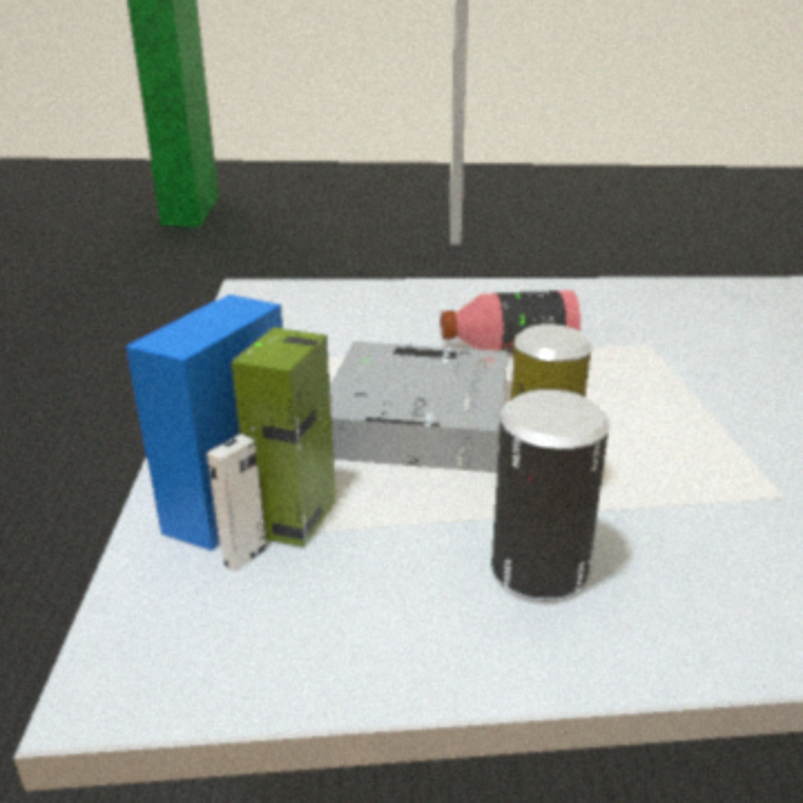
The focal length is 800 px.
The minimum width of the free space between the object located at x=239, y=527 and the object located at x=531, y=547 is 15 cm.
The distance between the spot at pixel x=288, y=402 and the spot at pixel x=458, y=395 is 20 cm.
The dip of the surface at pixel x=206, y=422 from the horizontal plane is 90 deg.
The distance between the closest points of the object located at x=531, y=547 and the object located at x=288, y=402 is 13 cm.
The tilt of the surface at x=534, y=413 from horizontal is 0 deg.
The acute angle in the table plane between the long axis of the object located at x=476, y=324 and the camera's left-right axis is 7 deg.
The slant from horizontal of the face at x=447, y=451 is 90 deg.
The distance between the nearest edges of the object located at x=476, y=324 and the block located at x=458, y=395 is 5 cm.
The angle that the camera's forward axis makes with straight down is 62 deg.
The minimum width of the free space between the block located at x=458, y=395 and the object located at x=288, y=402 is 5 cm.
